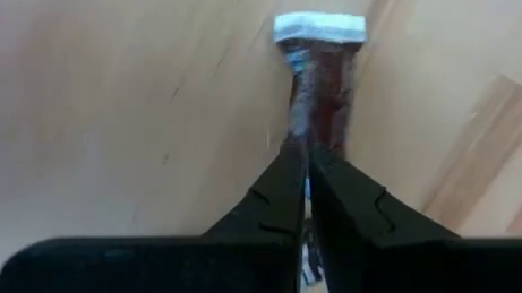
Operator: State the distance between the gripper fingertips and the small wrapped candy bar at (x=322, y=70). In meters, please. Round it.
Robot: approx 0.03 m
